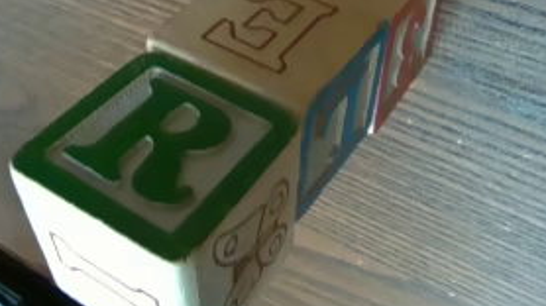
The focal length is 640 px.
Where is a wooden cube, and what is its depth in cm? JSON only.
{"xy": [154, 177], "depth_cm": 8.5}
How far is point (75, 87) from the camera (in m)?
0.252
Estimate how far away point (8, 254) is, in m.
0.461
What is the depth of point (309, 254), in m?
0.231
